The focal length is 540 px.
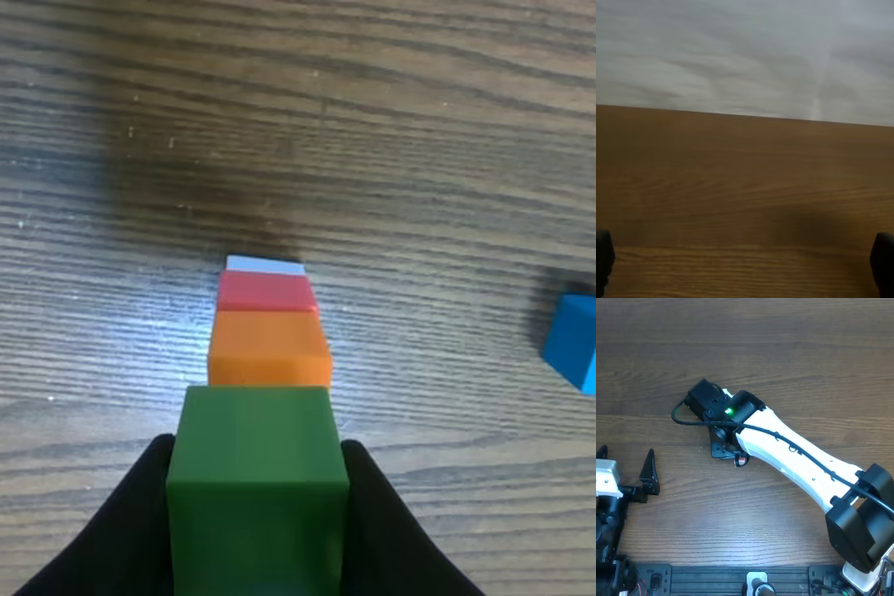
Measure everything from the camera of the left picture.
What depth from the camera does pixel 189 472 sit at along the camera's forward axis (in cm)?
8.1

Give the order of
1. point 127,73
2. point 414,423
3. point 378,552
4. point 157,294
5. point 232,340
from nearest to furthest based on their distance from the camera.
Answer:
1. point 378,552
2. point 232,340
3. point 127,73
4. point 157,294
5. point 414,423

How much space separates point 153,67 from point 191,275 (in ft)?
0.219

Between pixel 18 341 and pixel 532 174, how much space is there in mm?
184

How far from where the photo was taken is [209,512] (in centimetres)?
8.0

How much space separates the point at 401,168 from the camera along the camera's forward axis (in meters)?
0.180

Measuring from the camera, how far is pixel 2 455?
0.198m

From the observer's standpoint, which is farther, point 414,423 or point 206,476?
point 414,423

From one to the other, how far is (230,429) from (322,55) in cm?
12.4

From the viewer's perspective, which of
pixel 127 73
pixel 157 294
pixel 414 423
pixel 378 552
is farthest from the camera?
pixel 414 423

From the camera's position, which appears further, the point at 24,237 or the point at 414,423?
the point at 414,423

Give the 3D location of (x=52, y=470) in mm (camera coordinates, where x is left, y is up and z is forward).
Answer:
(96, -67, 202)

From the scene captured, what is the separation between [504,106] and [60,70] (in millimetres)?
138

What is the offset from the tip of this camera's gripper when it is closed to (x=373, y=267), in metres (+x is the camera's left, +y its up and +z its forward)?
(-0.034, 0.042, 0.091)

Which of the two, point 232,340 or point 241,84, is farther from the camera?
point 241,84

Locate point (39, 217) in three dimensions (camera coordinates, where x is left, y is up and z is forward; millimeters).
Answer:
(86, 27, 172)

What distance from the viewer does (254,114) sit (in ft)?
0.557

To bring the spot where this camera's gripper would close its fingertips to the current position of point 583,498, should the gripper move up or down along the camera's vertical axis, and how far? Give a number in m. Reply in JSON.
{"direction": "down", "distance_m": 0.051}

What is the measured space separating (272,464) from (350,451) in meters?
0.017

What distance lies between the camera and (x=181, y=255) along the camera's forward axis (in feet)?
0.594

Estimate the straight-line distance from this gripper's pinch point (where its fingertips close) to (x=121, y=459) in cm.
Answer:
12.5

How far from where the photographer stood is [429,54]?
0.558 ft

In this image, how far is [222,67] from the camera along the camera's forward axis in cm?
16.4

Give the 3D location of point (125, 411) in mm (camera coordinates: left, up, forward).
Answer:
(65, -42, 197)

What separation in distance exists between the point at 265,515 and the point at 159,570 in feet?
0.059

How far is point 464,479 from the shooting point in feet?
0.728

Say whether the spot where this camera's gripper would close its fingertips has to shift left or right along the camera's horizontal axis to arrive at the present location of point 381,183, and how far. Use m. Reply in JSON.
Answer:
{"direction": "right", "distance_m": 0.035}
